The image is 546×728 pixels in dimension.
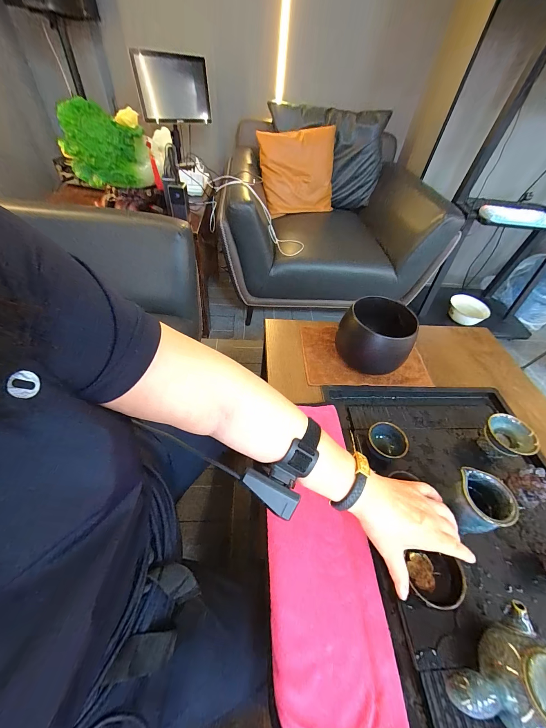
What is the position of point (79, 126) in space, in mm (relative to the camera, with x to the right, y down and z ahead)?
(-566, -694, 792)

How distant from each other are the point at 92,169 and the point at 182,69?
1.16 metres

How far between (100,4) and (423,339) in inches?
66.91

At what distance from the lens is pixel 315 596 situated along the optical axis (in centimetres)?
32.9

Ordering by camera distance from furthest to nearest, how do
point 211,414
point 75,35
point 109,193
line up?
1. point 75,35
2. point 109,193
3. point 211,414

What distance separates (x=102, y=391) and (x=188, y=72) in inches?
82.40

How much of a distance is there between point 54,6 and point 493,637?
2.10 metres

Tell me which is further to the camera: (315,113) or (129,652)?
(315,113)

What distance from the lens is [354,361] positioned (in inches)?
21.77

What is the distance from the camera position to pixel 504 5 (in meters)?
0.94

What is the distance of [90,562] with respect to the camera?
0.19m

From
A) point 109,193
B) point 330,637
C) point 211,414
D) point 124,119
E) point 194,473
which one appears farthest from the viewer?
point 109,193

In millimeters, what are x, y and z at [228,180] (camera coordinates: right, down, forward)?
(-172, -710, 1048)

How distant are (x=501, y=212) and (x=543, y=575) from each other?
139.7cm

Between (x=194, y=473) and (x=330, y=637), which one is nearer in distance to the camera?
(x=330, y=637)

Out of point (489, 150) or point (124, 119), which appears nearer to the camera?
point (124, 119)

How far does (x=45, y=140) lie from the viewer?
4.207 ft

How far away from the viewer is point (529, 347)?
158.1 cm

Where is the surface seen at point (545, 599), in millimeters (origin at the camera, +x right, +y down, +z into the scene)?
(362, 313, 360)

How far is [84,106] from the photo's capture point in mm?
782

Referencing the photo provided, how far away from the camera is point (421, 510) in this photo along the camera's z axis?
325 mm

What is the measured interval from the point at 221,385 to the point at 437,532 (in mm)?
300

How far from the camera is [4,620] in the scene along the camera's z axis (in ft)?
0.47
